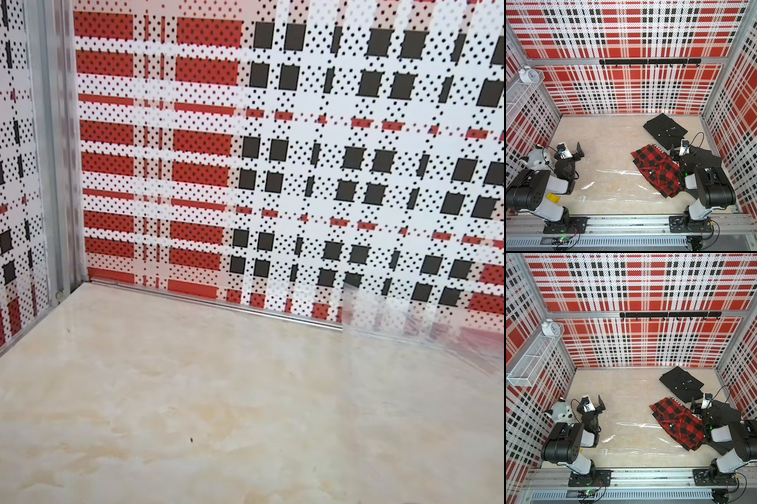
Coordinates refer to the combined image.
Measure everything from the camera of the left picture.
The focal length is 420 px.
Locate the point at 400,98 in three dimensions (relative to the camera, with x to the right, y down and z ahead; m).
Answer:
(0.142, -0.141, 0.460)

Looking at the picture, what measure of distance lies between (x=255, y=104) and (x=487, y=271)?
0.311 m

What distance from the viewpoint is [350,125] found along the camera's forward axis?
47.3 centimetres

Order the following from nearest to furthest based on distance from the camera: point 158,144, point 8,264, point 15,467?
point 15,467 → point 8,264 → point 158,144

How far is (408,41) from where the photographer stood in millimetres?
442

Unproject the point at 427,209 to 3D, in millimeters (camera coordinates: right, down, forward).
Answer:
(185, -40, 498)

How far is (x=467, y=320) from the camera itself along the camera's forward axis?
539 mm

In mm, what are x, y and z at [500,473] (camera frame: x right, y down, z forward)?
(177, 153, 326)

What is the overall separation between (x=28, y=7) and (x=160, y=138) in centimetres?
17.5

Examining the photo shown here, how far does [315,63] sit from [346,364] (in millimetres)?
282

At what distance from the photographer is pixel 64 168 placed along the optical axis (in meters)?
0.474

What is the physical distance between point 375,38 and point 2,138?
37.6 centimetres

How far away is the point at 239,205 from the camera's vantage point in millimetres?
511

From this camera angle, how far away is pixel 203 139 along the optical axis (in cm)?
48.7

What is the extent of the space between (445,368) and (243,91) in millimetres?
335

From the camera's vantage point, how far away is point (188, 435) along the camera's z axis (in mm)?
306

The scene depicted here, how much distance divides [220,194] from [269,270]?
0.108 m

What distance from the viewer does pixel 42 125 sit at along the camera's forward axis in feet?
1.476

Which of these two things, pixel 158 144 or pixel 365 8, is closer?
pixel 365 8

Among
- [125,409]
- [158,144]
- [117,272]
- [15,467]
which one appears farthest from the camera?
[117,272]

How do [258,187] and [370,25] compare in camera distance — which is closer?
[370,25]

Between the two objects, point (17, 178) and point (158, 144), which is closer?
point (17, 178)

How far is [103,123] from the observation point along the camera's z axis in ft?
1.584
